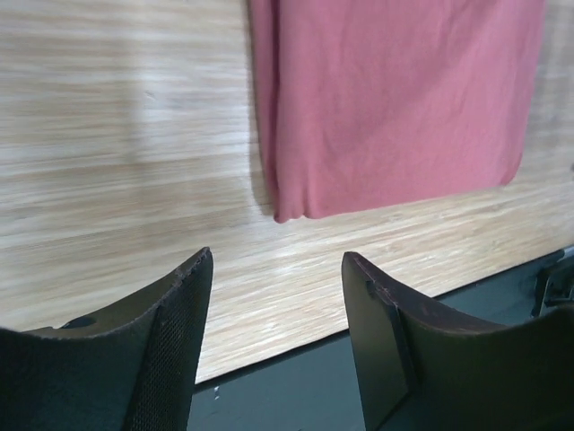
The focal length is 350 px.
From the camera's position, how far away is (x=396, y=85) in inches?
7.70

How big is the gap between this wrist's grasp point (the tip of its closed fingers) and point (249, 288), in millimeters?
57

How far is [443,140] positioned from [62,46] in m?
0.203

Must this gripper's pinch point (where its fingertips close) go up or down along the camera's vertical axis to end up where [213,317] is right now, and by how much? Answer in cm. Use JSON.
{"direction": "down", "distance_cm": 3.7}

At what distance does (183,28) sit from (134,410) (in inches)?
5.63

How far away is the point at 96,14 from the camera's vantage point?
5.26 inches

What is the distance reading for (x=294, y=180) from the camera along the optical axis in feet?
0.599

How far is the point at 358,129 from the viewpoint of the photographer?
193 millimetres

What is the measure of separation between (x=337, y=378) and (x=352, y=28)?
0.223 m

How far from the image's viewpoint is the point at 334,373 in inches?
9.77

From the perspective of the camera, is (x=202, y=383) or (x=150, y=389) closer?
(x=150, y=389)

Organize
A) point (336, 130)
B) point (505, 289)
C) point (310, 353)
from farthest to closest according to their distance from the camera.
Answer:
point (505, 289)
point (310, 353)
point (336, 130)

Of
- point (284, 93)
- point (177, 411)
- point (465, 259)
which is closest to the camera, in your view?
point (177, 411)

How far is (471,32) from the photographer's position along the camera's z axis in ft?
0.664

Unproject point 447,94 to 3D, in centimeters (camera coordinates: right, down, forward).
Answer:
(9.6, -7.4, 21.0)

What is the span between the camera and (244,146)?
175 mm

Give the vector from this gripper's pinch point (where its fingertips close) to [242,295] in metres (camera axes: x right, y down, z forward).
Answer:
(-0.022, 0.026, 0.049)

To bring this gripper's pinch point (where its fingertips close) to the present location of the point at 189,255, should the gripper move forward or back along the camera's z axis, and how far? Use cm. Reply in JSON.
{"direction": "forward", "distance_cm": 2.8}

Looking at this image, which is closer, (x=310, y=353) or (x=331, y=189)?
(x=331, y=189)

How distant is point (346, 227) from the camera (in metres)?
0.220

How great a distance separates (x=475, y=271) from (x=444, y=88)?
16.7cm

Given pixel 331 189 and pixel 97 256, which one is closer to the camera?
pixel 97 256

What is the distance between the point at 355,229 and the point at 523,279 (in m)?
0.223

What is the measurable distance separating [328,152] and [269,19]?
7.0cm

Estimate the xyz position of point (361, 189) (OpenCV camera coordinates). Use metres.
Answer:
(0.042, -0.016, 0.201)

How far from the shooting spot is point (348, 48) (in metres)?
0.178

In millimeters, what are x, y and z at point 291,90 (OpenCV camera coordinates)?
(2, -61, 169)
